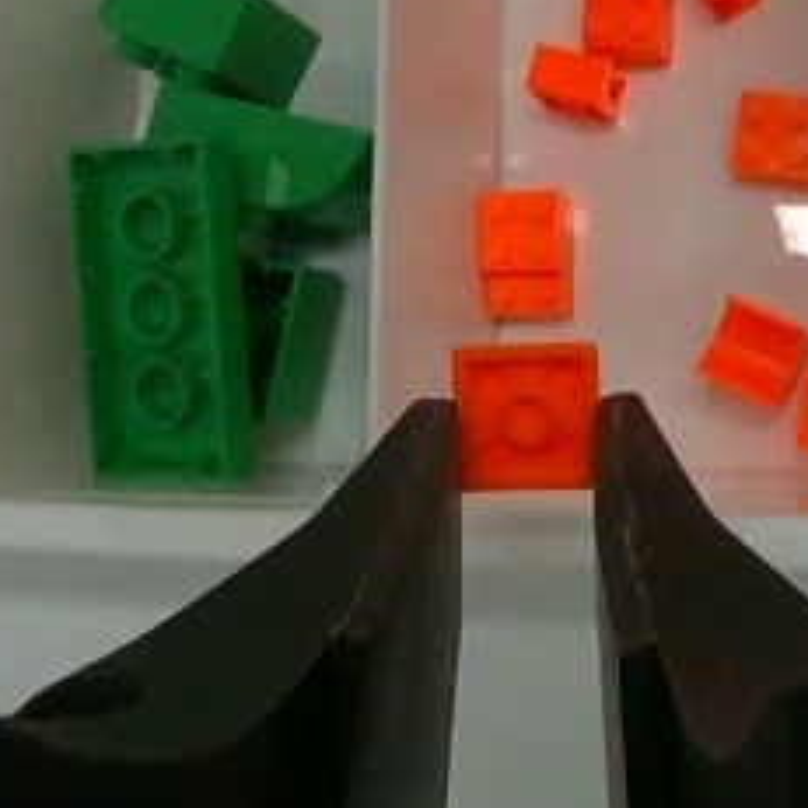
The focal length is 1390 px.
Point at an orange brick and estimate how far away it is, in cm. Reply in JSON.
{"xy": [522, 393], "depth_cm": 14.6}
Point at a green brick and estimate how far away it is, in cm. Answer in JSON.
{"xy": [180, 19], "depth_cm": 27.3}
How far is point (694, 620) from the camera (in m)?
0.09
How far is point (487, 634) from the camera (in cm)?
27.8
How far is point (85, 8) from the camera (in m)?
0.29
